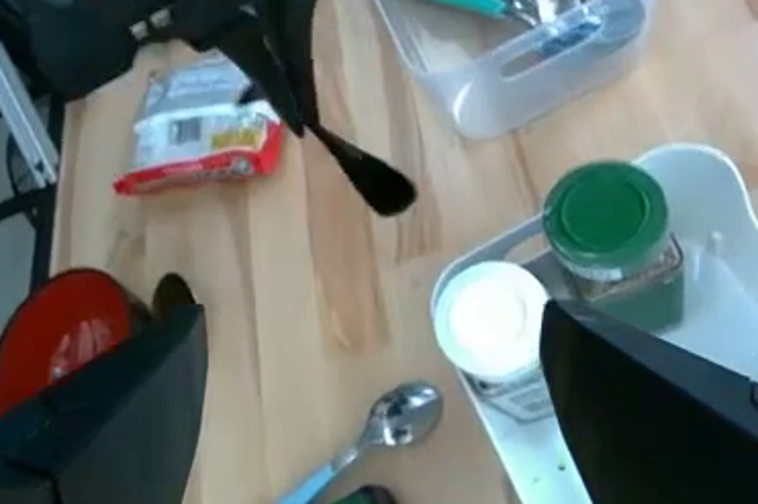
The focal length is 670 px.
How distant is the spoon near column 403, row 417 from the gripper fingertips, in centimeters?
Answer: I estimate 26 cm.
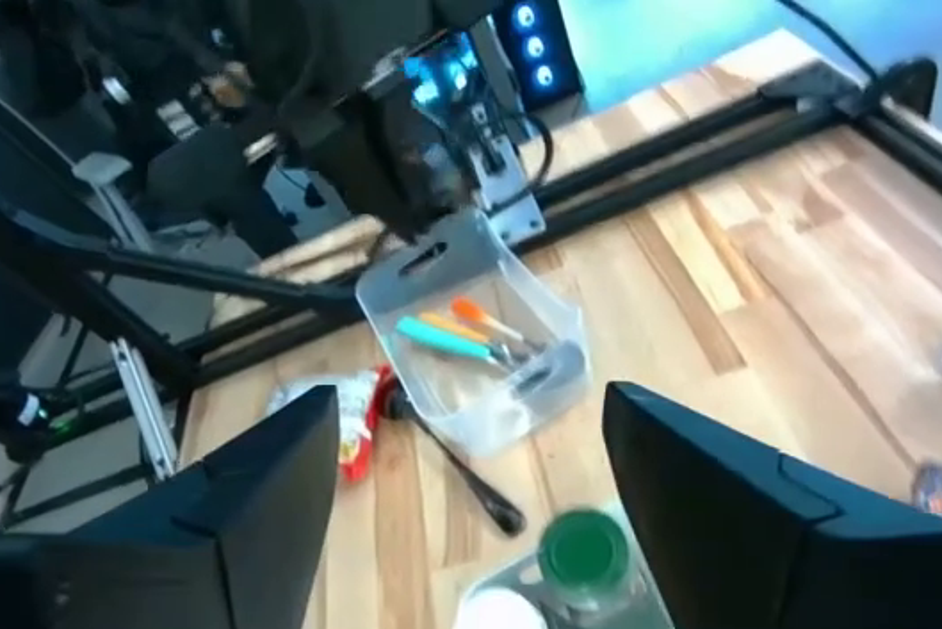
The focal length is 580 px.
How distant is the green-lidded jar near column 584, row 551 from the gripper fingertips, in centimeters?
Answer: I estimate 20 cm.
